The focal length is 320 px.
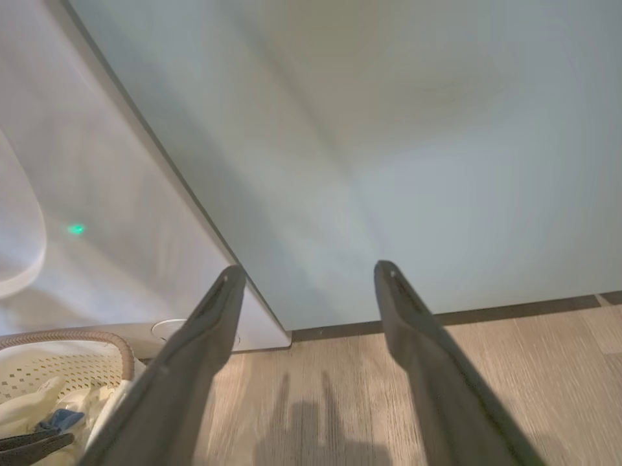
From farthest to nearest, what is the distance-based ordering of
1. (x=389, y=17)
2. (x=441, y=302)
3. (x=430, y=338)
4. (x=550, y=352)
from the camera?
(x=550, y=352) > (x=441, y=302) > (x=389, y=17) > (x=430, y=338)

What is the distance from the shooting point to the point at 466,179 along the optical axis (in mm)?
210

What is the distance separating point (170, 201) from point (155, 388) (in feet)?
0.593

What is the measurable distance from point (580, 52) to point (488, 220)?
121mm

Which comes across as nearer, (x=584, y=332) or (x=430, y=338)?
(x=430, y=338)

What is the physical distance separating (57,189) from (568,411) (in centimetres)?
52.8

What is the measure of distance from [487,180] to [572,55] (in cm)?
8.1

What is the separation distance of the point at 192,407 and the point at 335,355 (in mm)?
398

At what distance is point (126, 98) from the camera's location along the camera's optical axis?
0.167 m

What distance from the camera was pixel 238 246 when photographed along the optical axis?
0.853 feet

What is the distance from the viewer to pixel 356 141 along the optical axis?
18.7 cm

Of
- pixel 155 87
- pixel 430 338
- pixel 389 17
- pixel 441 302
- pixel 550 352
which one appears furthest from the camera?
pixel 550 352

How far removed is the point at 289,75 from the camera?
15.8 cm

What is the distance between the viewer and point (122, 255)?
0.269 metres

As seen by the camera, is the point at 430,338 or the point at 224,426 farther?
the point at 224,426

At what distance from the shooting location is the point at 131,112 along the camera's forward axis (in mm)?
173

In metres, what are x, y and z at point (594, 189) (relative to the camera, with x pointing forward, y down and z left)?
(0.218, -0.031, -0.201)

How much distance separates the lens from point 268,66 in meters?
0.154

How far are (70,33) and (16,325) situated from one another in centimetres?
41.8

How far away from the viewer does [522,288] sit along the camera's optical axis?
318 millimetres

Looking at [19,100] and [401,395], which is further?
[401,395]

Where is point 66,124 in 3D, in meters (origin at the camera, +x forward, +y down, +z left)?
(0.175, -0.062, 0.140)

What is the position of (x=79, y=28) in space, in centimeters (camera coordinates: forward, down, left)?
(14.0, -9.6, 10.8)
